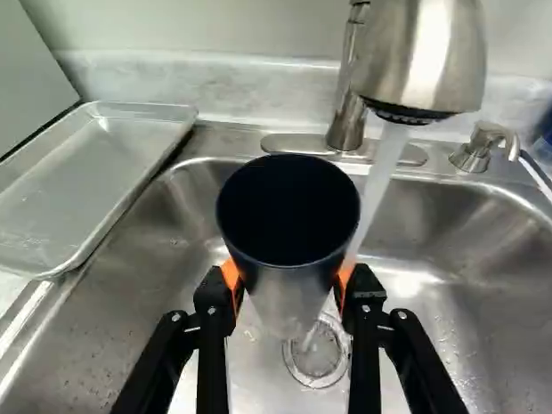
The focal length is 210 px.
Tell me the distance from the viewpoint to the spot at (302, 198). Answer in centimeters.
13.7
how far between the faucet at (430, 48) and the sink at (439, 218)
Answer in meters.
0.337
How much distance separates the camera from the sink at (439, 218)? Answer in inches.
12.9
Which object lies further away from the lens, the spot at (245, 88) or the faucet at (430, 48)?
spot at (245, 88)
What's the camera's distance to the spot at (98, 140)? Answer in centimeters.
39.0
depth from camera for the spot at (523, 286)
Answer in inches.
9.9
